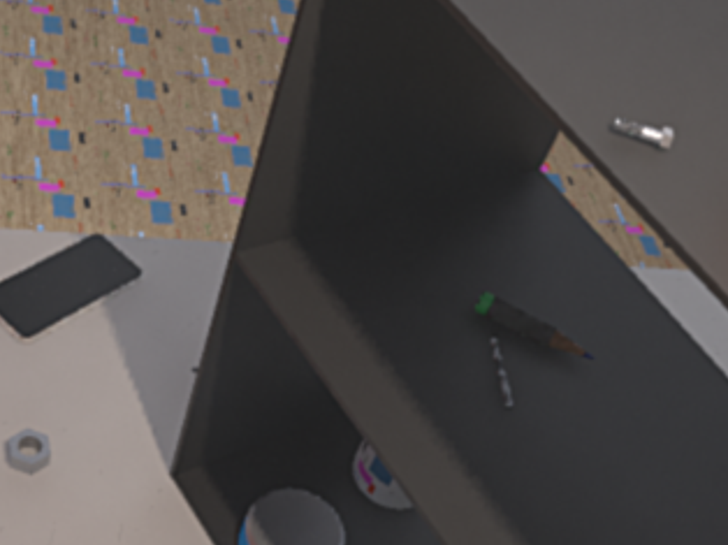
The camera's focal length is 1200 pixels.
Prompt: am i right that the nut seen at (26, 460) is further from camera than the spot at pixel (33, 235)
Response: No

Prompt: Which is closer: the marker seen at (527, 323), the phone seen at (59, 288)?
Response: The marker

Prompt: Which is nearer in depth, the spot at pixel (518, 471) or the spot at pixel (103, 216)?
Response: The spot at pixel (518, 471)

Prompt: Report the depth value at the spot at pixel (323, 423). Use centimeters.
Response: About 111.9 centimeters

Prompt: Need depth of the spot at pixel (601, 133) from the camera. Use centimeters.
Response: About 56.0 centimeters

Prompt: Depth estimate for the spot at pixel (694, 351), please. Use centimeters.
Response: About 90.5 centimeters

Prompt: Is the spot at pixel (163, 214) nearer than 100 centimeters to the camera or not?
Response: No

